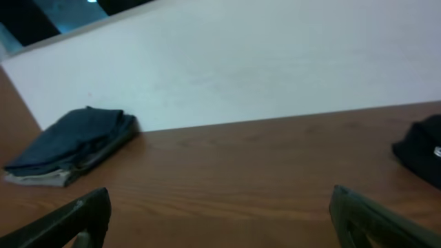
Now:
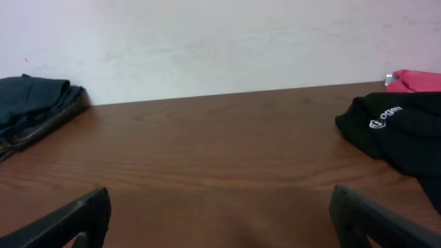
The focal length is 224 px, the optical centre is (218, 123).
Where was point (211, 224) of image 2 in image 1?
out of view
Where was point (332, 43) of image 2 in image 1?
[380, 63]
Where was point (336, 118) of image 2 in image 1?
[393, 145]
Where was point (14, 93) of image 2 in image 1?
[80, 123]
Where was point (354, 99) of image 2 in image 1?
[413, 124]
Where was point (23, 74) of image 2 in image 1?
[87, 106]
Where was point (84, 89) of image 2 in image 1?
[135, 117]
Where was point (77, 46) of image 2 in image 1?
[131, 80]
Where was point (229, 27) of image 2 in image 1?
[269, 55]
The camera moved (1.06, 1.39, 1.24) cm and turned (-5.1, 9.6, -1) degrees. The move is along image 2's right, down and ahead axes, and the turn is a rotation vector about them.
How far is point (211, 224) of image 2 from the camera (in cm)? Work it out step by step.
In image 1: out of view, so can't triangulate
Depth by eye ≈ 28.2 cm
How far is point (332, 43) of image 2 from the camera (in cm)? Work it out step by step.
In image 1: (380, 63)
Lens distortion: small
Corrected for the turn = (380, 63) rotated by (5.1, -9.6, 1) degrees = (333, 50)
Shift in y = 50 - 43 = 7 px, too small to triangulate
Depth by eye ≈ 51.3 cm
